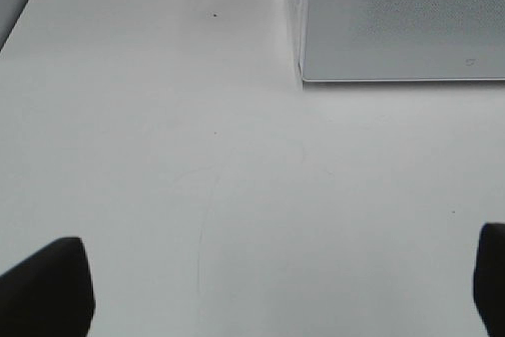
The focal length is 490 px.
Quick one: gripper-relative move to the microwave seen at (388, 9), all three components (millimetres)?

101 to the right, then 38 up, then 372 forward

